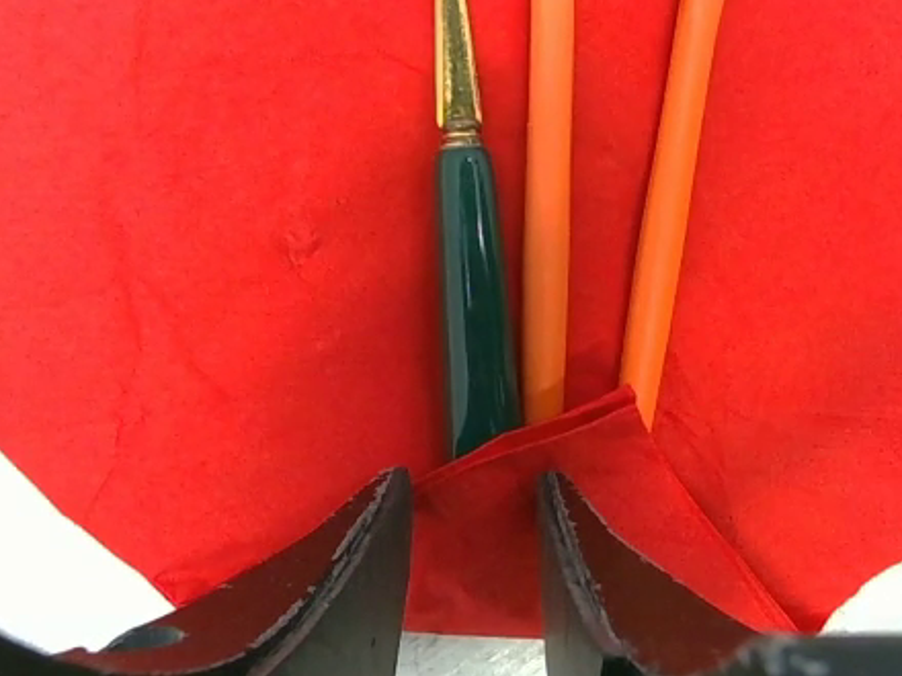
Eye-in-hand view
What's the sideways direction that gets the gripper clear of the red napkin located at x=146, y=181?
A: right
B: left
A

Pick the gold shaft as your reference: is the red napkin located at x=146, y=181 to the left or to the right in the frame?
A: right
B: left
B

For the red napkin located at x=146, y=181 to end up at the teal handle, does it shift right or left?
A: right
B: left
A

Take the teal handle as the reference point: in the frame, is the gold shaft up or down from it?
A: down
B: up
B

